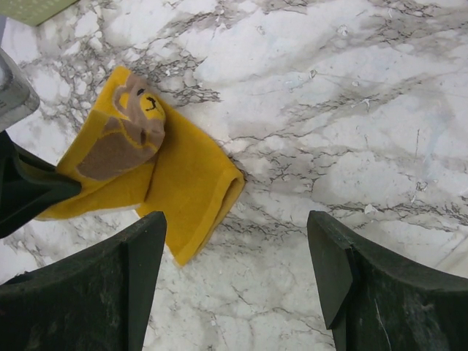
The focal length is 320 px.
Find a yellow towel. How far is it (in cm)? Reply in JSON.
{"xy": [183, 182], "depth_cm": 34.5}
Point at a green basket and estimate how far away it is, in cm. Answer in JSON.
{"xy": [36, 14], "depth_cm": 51.0}
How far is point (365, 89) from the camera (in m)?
0.271
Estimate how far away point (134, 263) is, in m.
0.107
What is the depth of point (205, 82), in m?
0.356
